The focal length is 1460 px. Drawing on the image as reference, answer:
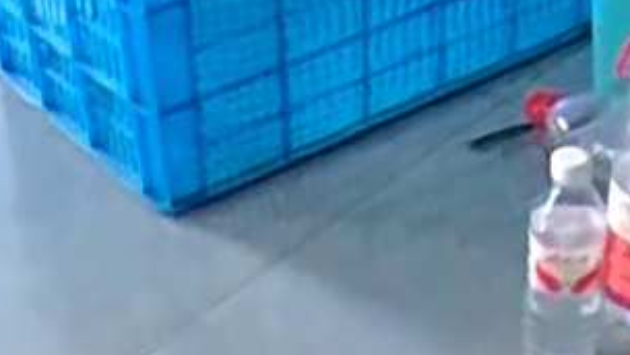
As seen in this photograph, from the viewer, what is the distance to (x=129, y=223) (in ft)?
4.598

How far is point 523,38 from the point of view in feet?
5.411

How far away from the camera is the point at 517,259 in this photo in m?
1.383

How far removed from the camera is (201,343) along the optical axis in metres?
1.266

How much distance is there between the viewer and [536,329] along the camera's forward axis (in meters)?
1.223

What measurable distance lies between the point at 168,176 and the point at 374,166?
0.760 feet

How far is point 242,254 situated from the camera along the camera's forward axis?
4.564 ft

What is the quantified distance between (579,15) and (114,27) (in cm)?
57.3

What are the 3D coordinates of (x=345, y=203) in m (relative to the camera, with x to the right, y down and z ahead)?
(0.031, 0.026, 1.478)

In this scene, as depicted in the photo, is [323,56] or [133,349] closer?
[133,349]

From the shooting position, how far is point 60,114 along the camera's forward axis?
61.59 inches

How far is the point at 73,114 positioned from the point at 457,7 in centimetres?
42.4

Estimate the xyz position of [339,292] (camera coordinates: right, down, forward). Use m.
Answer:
(0.022, 0.105, 1.347)

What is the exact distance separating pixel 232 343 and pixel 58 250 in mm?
210

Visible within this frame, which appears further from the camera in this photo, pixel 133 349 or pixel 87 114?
pixel 87 114

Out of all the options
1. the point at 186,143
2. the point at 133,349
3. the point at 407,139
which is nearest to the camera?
the point at 133,349

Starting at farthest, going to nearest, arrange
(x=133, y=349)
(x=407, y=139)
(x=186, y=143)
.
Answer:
(x=407, y=139), (x=186, y=143), (x=133, y=349)

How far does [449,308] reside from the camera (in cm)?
132.8

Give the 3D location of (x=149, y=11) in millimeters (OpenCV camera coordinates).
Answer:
(-150, -151, 1316)

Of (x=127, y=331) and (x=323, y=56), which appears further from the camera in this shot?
(x=323, y=56)

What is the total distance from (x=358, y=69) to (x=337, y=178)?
11.5cm

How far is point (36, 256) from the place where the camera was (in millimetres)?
1371

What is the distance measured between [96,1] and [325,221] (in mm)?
312
